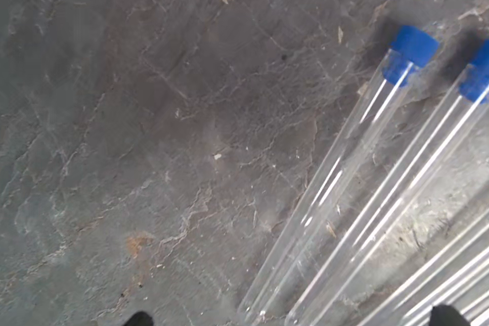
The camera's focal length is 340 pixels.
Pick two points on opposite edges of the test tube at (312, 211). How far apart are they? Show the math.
True size ≈ 16.8 cm
Opposite edges: (244, 324), (422, 32)
Size in the image = sqrt((422 - 244)^2 + (324 - 32)^2) = 342 px
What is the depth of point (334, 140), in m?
0.156
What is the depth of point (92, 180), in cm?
18.9
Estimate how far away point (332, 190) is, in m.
0.162
